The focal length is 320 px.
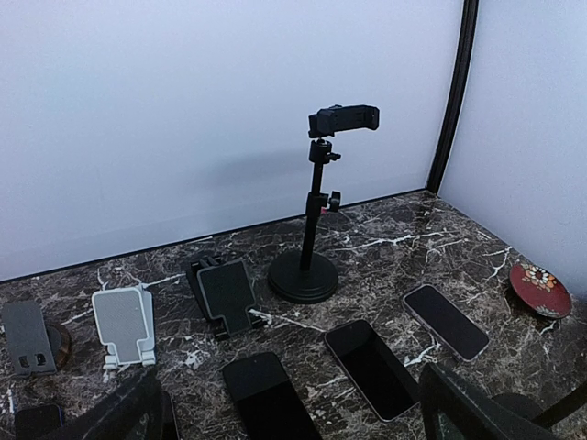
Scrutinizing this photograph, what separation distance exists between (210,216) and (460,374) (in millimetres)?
504

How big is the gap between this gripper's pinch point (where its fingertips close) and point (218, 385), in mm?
288

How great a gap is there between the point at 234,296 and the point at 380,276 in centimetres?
25.5

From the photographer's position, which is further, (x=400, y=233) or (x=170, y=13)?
(x=400, y=233)

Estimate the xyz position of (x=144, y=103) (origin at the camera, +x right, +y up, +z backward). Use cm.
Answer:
(-22.1, 18.4, -43.4)

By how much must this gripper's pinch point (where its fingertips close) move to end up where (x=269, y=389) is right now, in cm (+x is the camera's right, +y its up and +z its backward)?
(-2.2, -13.9, -23.4)

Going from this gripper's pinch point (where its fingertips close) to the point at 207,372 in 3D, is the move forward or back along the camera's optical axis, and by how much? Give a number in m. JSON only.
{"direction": "forward", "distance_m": 0.252}

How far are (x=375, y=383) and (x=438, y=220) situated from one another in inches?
18.76

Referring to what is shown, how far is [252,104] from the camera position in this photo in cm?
52.0

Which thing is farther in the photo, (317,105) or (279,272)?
(317,105)

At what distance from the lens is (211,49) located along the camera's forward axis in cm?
43.9

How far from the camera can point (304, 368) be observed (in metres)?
0.361

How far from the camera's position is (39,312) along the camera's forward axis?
0.989ft

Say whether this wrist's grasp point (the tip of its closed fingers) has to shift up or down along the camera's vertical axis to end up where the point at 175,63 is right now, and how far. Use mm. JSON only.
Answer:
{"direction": "up", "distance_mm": 298}

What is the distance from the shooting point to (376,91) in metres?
0.624

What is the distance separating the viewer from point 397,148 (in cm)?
73.8

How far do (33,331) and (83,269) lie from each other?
0.190 metres

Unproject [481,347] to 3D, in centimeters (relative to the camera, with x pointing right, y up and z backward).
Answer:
(28.6, -18.5, -37.3)

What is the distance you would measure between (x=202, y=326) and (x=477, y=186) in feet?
2.514

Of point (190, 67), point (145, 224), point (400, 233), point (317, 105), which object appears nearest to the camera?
point (190, 67)

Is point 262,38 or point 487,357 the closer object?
point 487,357

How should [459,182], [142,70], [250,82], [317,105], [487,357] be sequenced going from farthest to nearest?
[459,182], [317,105], [250,82], [142,70], [487,357]

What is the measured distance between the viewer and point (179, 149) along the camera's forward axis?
500 millimetres

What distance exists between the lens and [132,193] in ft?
1.627

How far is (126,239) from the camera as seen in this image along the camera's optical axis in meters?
0.530

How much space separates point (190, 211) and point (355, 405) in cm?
42.9

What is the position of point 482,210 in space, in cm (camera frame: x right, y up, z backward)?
(54.0, 3.0, -74.9)
